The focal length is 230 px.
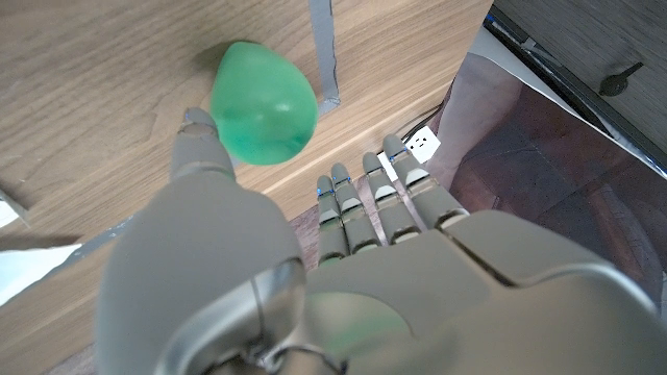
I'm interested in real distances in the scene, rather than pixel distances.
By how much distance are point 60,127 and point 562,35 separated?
6.032ft

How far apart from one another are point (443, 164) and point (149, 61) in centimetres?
52.9

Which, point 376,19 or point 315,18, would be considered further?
point 376,19

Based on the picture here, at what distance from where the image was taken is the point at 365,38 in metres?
0.216

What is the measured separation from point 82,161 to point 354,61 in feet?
0.784

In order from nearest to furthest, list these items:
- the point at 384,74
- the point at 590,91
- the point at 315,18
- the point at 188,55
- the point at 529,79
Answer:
the point at 188,55, the point at 315,18, the point at 384,74, the point at 590,91, the point at 529,79

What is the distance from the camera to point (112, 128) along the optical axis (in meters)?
0.163

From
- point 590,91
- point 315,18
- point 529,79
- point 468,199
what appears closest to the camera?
point 315,18

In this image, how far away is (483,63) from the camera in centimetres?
55.5

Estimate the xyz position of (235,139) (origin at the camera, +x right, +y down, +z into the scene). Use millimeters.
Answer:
(-58, -31, 144)

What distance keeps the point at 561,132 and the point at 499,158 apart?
0.126m

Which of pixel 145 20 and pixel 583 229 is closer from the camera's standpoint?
pixel 145 20

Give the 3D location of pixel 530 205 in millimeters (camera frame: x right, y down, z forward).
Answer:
(403, 22, 461)

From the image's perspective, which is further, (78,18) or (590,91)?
(590,91)

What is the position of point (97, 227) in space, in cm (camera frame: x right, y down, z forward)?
(-22.9, 3.1, 23.0)

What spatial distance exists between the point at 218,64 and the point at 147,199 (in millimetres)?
156

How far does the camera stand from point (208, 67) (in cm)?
16.4

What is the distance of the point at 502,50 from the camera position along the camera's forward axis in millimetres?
1397

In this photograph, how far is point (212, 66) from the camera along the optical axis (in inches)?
6.48

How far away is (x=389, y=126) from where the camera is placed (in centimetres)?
39.4

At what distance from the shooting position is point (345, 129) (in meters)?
0.328

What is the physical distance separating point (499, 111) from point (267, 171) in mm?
530

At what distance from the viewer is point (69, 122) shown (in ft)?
0.481
